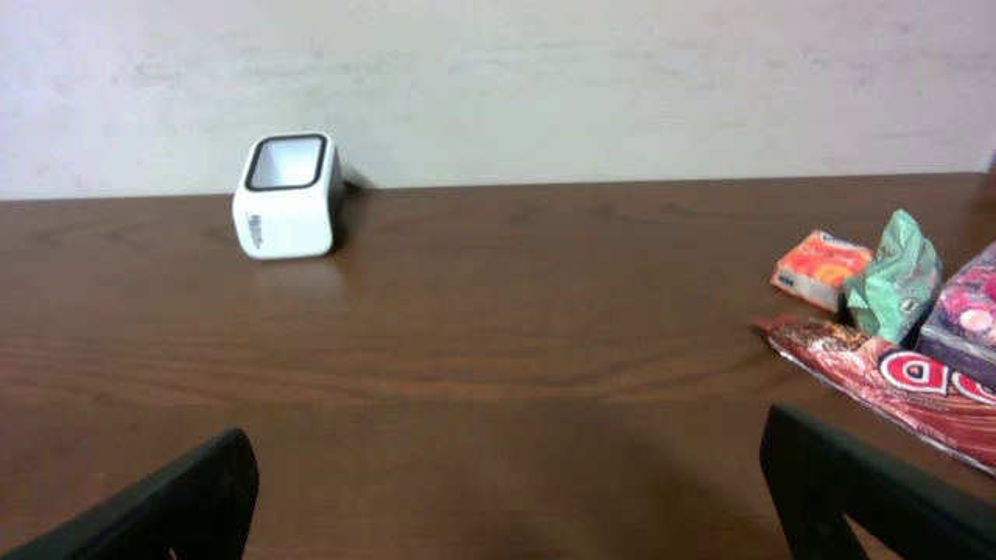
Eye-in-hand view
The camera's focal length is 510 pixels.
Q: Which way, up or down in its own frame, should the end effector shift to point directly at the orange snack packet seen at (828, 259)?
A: Down
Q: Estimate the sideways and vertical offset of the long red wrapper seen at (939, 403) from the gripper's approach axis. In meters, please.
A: Right 0.251 meters, down 0.111 meters
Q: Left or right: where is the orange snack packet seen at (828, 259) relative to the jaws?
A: Right
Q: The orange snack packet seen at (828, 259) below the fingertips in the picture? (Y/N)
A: N
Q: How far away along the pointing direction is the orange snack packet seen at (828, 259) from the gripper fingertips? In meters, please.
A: Roughly 0.292 meters
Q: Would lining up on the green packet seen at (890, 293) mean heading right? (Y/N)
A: Y
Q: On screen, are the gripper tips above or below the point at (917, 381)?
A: Below
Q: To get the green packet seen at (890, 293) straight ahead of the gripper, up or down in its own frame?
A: Down
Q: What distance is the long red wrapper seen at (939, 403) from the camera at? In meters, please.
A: Roughly 0.282 meters
